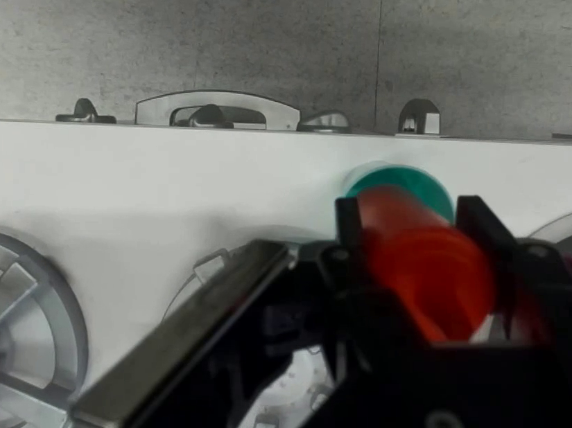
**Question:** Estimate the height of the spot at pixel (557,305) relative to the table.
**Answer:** 7.1 inches.

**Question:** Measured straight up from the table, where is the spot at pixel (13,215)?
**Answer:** 0.0 inches.

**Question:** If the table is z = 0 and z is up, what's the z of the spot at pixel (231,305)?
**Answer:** 6.8 inches.

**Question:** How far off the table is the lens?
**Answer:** 10.7 inches.

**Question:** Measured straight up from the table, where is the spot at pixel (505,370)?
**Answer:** 7.5 inches.

